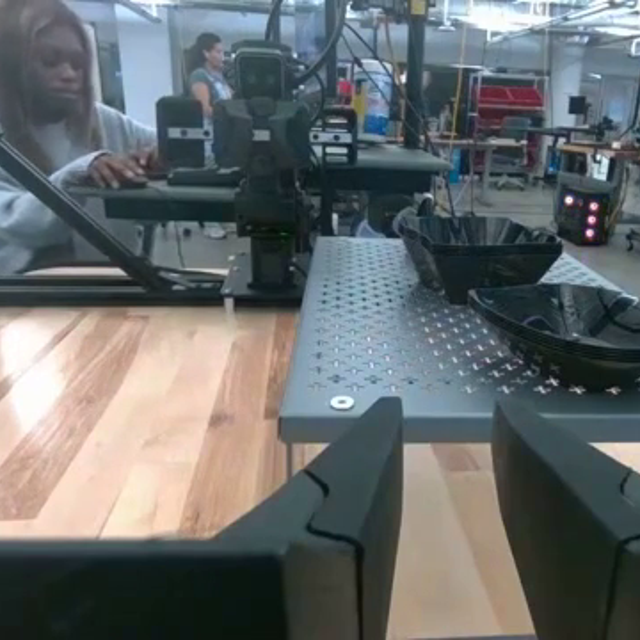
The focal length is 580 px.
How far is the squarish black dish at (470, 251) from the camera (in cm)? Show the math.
Physical size ~ 8.8 cm
Edges: (413, 260), (555, 260)
Apparent size = 555 - 413 = 142 px
Distance = focal length * physical size / apparent size = 580 * 8.8 / 142 = 35.9 cm
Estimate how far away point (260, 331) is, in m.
0.665
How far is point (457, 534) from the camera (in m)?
0.354
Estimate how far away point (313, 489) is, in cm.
6.9
